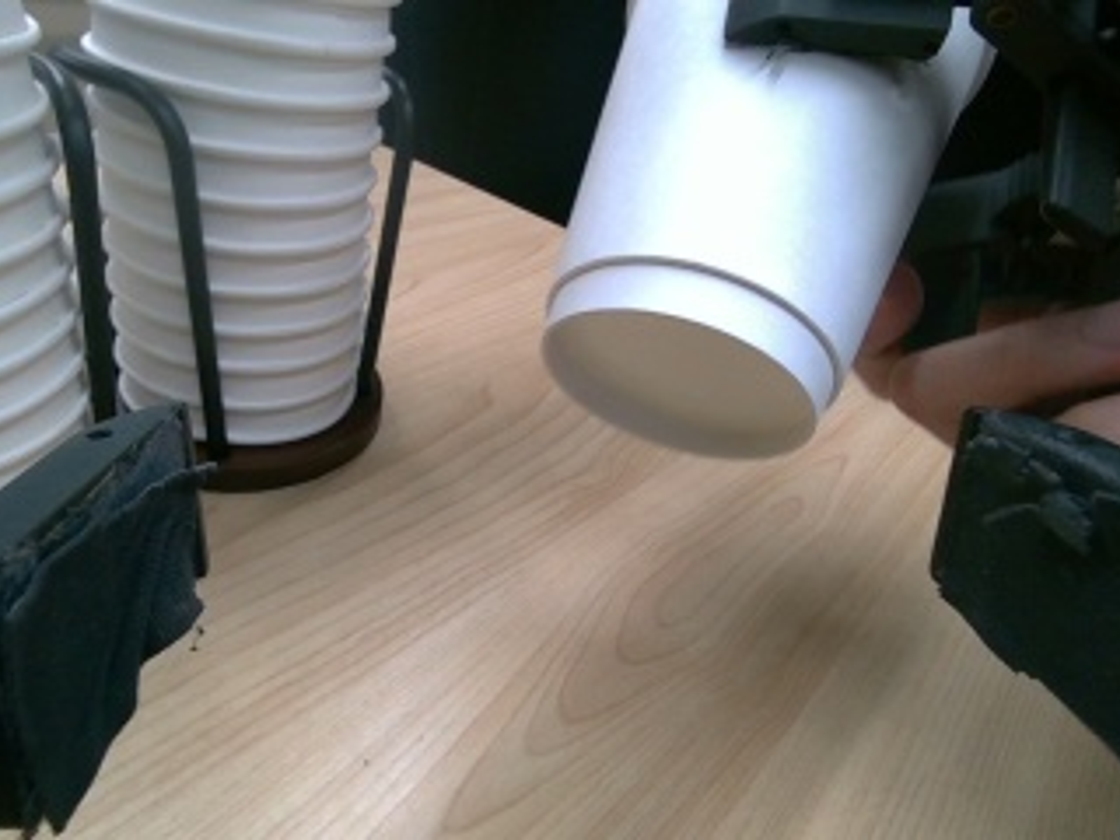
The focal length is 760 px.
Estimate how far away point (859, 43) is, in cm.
13.9
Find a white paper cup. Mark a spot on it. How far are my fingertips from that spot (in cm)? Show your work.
Where the fingertips would meet: at (558, 463), depth ~ 11.2 cm
White paper cup: at (750, 194), depth ~ 13.9 cm
Forward = object depth - fingertip depth = 13.9 - 11.2 = 2.7 cm
Right of the fingertips ~ 3.8 cm
Down from the fingertips ~ -4.8 cm
Straight-line distance = sqrt(forward**2 + right**2 + down**2) = sqrt(2.7**2 + 3.8**2 + (-4.8)**2) = 6.7 cm
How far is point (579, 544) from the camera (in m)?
0.266
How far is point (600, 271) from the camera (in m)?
0.147
